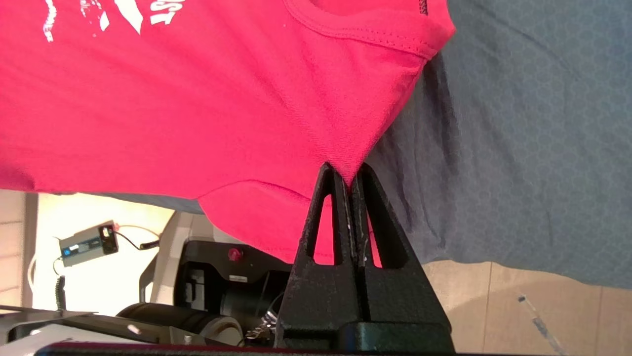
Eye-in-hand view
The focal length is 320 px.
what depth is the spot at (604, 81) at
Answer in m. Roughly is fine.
0.17 meters

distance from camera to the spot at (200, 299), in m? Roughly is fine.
0.70 meters

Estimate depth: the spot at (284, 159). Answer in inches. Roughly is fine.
8 inches

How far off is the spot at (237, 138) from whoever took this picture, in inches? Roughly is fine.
9 inches

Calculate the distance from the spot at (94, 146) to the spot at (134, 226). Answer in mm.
880 millimeters

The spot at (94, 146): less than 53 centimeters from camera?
yes

